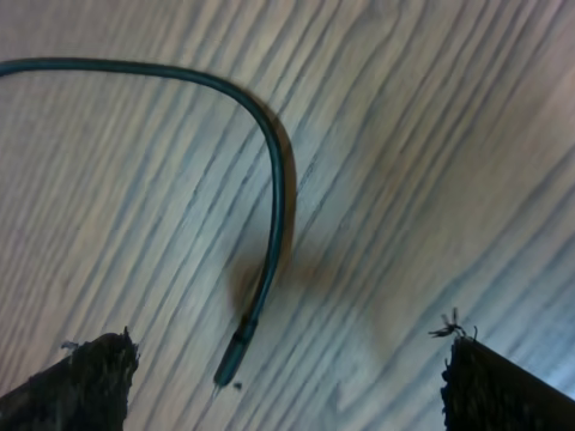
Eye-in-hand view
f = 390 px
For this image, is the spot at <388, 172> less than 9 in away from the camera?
Yes
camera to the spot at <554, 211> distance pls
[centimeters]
Around 13.5 cm
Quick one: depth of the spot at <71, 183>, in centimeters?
Around 16.4 cm
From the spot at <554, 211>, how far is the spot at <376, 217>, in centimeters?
Around 6.2 cm
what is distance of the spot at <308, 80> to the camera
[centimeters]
Around 14.4 cm
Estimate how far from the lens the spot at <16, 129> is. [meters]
Around 0.166 m
